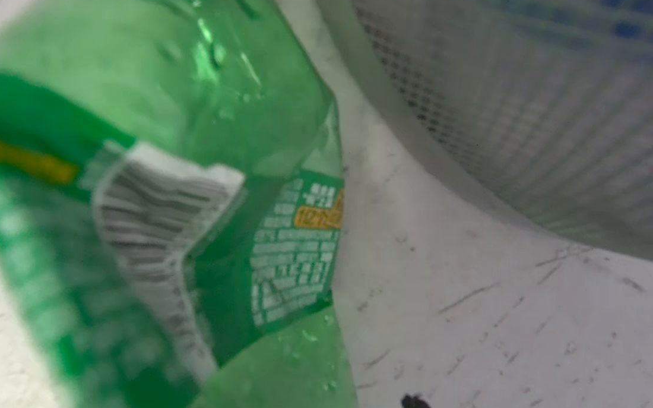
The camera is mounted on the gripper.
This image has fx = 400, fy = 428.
[INFO] the spot at column 482, row 329 depth from viewpoint: 0.128 meters.
[INFO] the spot at column 348, row 166 depth from viewpoint: 0.112 meters.
[INFO] the spot at column 471, row 221 depth from viewpoint: 0.125 meters.
